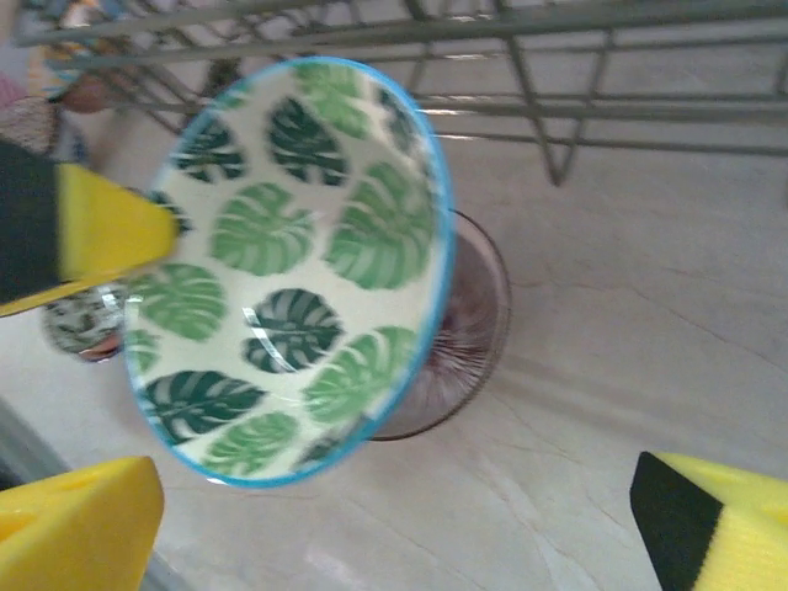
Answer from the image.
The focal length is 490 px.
- Which way should the dish rack @ (613, 97) slide to get farther from the centre of the photo, left or right?
- Right.
- Which side of centre, right or left, is the only one the part of the dish rack @ (613, 97) is absent from?
- Left.
